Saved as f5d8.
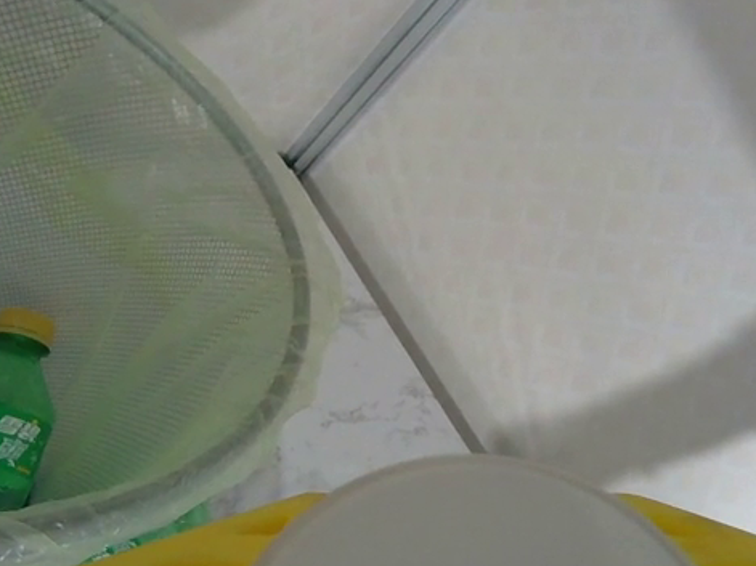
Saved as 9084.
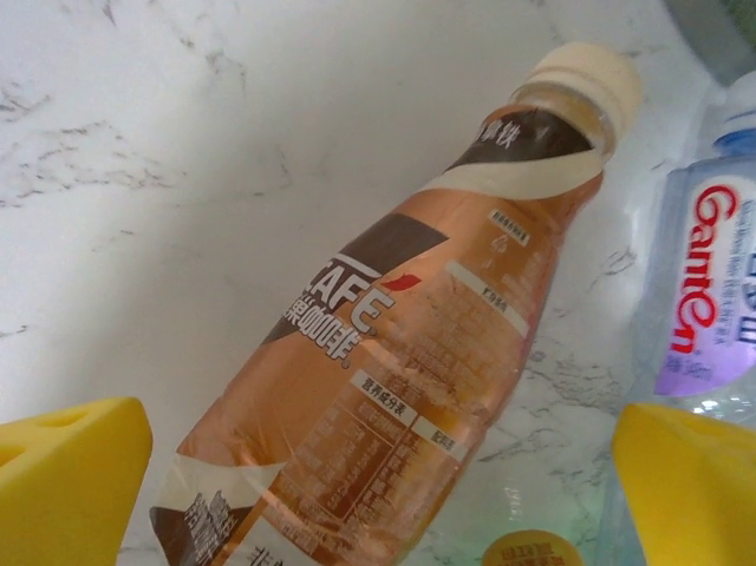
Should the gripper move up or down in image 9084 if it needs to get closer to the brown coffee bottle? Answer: up
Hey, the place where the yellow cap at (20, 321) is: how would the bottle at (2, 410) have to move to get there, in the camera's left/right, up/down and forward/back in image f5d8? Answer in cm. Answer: right: 0.1, up: 5.0 and forward: 1.2
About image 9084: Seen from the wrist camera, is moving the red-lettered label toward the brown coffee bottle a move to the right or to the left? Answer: left
